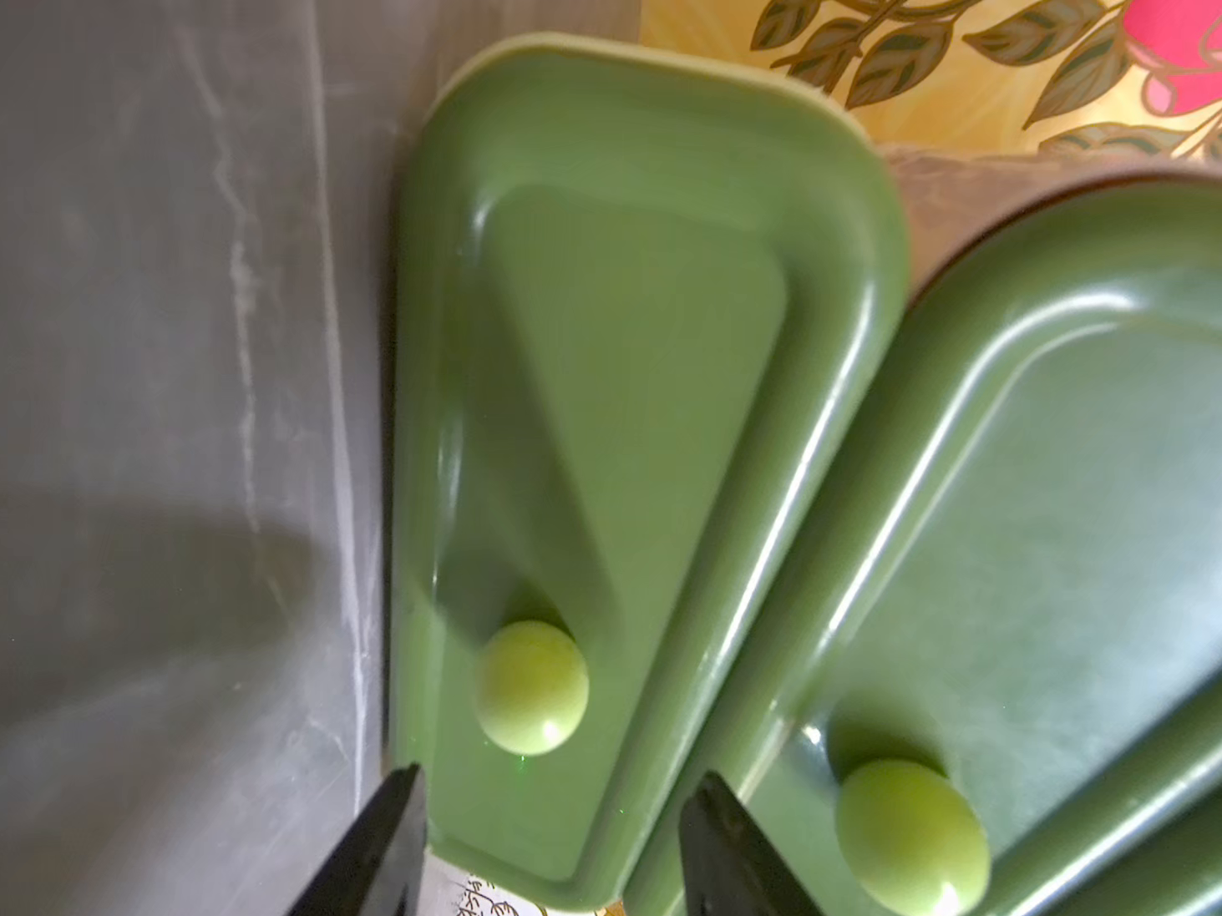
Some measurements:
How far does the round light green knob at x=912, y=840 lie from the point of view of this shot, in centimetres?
9.6 cm
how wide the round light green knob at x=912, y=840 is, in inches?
0.9 in
